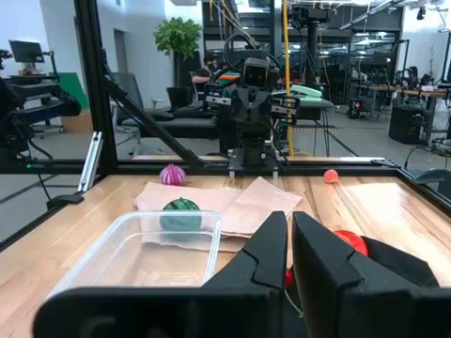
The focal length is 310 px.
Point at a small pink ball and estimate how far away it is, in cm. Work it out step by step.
Pixel: (173, 175)
Edges: (160, 173), (185, 176)
Size in the image = √((185 - 160)² + (176 - 173)²) = 25 px
Real size ≈ 5.4 cm
Depth = focal length · real size / size in the image = 310 · 5.4 / 25 = 67.0 cm
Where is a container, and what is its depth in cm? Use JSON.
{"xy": [144, 254], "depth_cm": 43.3}
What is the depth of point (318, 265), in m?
0.08
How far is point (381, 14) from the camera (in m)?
4.54
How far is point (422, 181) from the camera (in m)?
0.69
